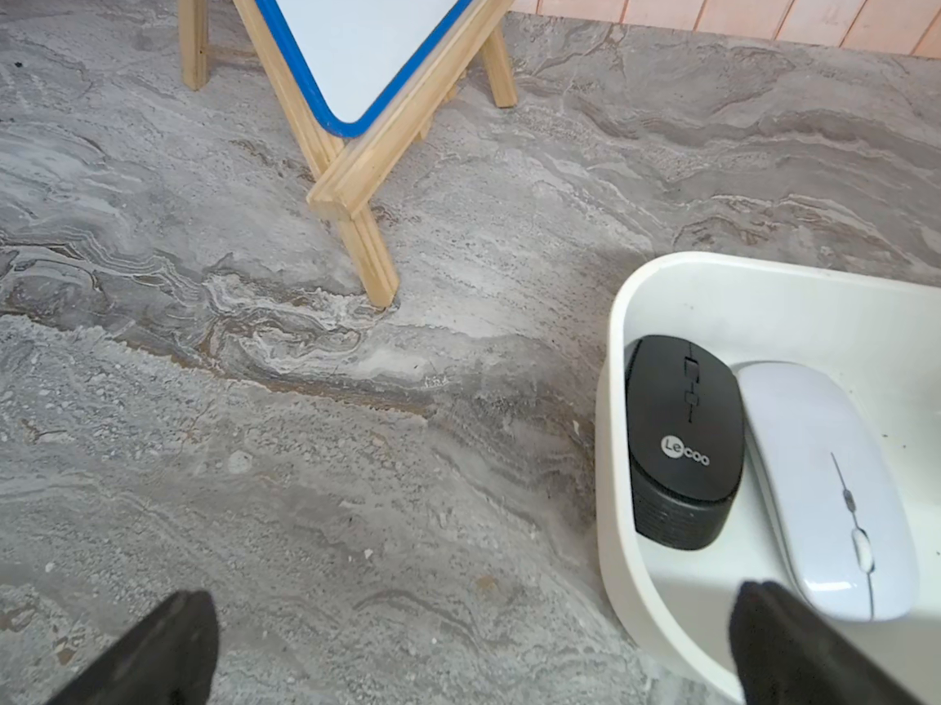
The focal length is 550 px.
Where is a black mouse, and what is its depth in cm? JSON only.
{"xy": [681, 389], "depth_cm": 25.2}
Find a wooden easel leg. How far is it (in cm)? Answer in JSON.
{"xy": [191, 8], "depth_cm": 32.2}
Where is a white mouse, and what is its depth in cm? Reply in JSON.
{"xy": [823, 474], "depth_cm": 24.1}
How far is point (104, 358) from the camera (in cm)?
26.6
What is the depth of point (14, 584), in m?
0.213
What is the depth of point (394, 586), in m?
0.224
